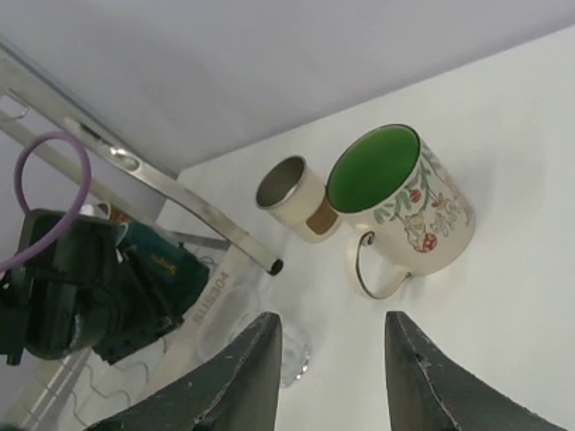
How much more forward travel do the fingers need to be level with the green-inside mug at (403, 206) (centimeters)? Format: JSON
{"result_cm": 24.6}
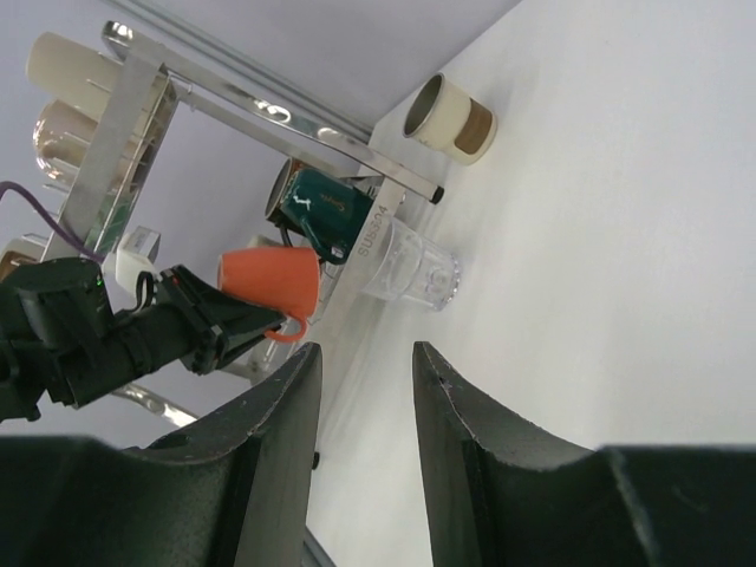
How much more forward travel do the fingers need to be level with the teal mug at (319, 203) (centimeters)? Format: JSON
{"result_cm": 36.6}
